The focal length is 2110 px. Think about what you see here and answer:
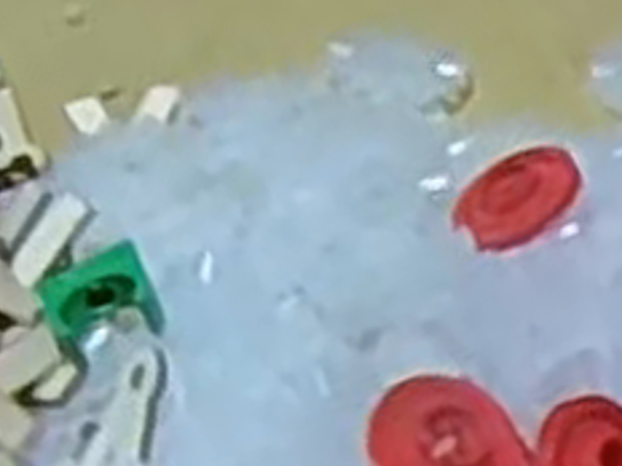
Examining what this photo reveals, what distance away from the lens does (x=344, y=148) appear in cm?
52.8

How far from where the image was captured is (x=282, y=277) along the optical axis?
1.590 ft

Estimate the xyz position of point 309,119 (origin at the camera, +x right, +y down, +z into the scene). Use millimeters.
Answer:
(0, -30, 550)

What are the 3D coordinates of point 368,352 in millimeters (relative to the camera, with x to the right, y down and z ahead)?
(12, 26, 454)

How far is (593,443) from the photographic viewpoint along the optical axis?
1.342 feet

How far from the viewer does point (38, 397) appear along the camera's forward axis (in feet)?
1.535

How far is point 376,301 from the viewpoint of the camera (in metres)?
0.473

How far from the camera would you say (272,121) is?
55.5cm

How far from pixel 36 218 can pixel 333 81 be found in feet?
0.335

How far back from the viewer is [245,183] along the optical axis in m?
0.524

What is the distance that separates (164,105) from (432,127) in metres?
0.081

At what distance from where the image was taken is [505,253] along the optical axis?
1.575 feet

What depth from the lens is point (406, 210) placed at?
503 millimetres

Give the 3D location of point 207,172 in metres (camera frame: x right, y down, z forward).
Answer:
(-0.026, -0.015, 0.534)
